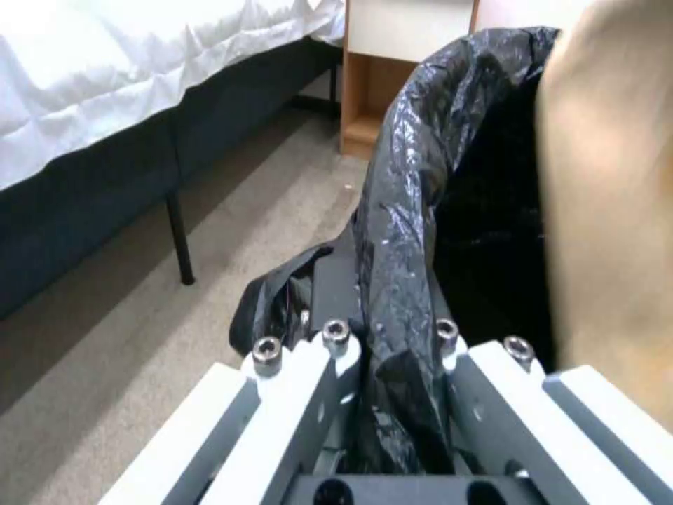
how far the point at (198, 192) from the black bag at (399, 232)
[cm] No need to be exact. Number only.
102

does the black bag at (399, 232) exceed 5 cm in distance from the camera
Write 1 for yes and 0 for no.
1

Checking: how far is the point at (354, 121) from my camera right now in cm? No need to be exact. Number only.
131

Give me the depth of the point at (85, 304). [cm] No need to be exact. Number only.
70

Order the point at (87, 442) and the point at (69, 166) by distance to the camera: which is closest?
point at (69, 166)

